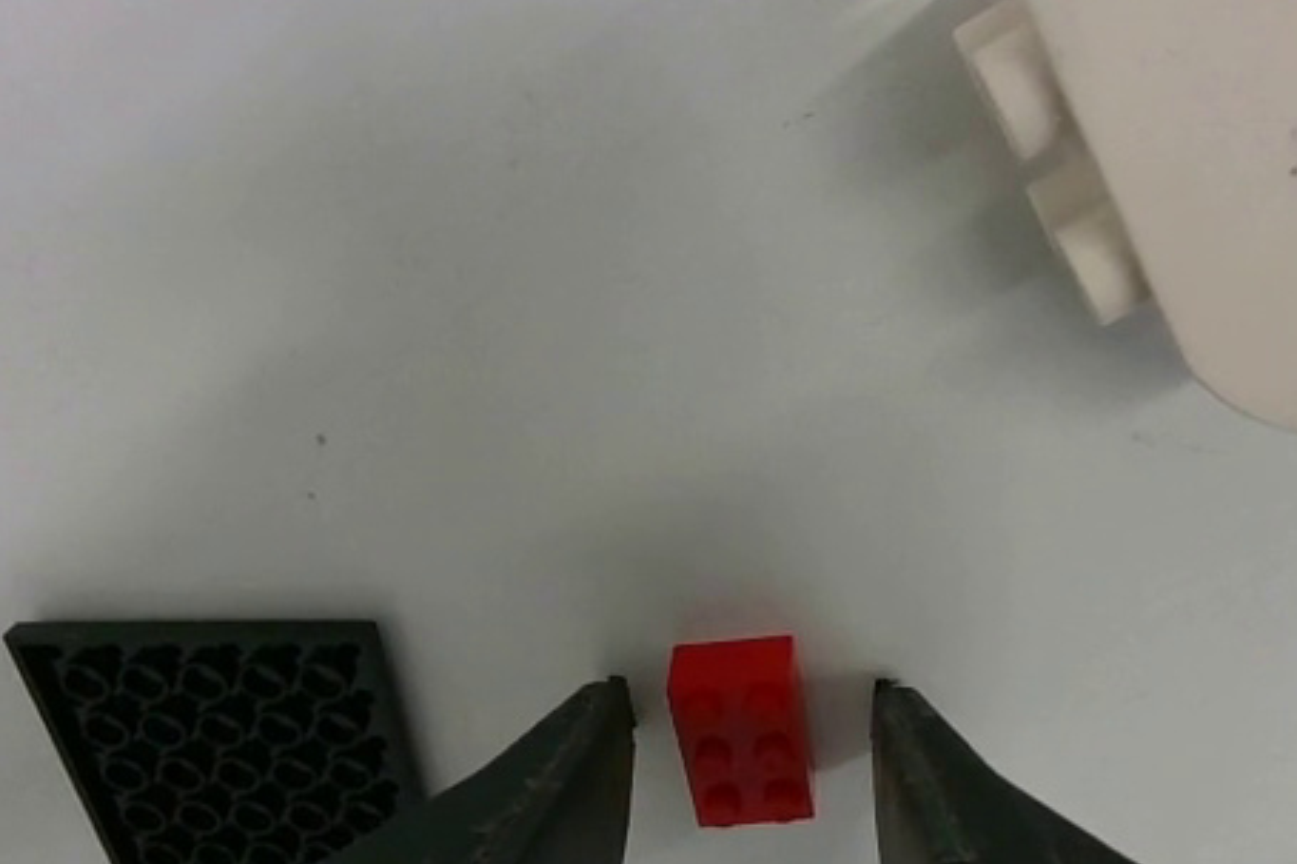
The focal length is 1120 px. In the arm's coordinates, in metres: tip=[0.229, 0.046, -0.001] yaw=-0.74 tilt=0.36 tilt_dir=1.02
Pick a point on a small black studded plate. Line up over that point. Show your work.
Small black studded plate: pixel (232, 751)
Going straight down, the gripper lands at: (747, 713)
Offset right in the picture ≈ -0.072 m
Offset up in the picture ≈ -0.006 m
Picture right, in the arm's axes = (cos(yaw), sin(yaw)) = (cos(-0.74), sin(-0.74)) = (0.738, -0.674)
Picture up, in the arm's axes = (-sin(yaw), cos(yaw)) = (0.674, 0.738)
Move = offset right × picture right + offset up × picture up = -0.072 × (0.738, -0.674) + (-0.006) × (0.674, 0.738) = (-0.057, 0.044) m
Target = tip + move = (0.229, 0.046) + (-0.057, 0.044) = (0.172, 0.090) m
Length of the move = √((-0.057)² + 0.044²) = 0.072 m
Already lined up (within 0.02 m)? 0.072 ≥ 0.02, so no
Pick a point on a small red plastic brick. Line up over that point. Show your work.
Small red plastic brick: pixel (734, 688)
Going straight down, the gripper lands at: (747, 713)
Offset right in the picture ≈ -0.001 m
Offset up in the picture ≈ 0.009 m
Picture right, in the arm's axes = (cos(yaw), sin(yaw)) = (cos(-0.74), sin(-0.74)) = (0.738, -0.674)
Picture up, in the arm's axes = (-sin(yaw), cos(yaw)) = (0.674, 0.738)
Move = offset right × picture right + offset up × picture up = -0.001 × (0.738, -0.674) + 0.009 × (0.674, 0.738) = (0.005, 0.007) m
Target = tip + move = (0.229, 0.046) + (0.005, 0.007) = (0.234, 0.053) m
Length of the move = √(0.005² + 0.007²) = 0.009 m
Already lined up (within 0.02 m)? 0.009 < 0.02, so yes
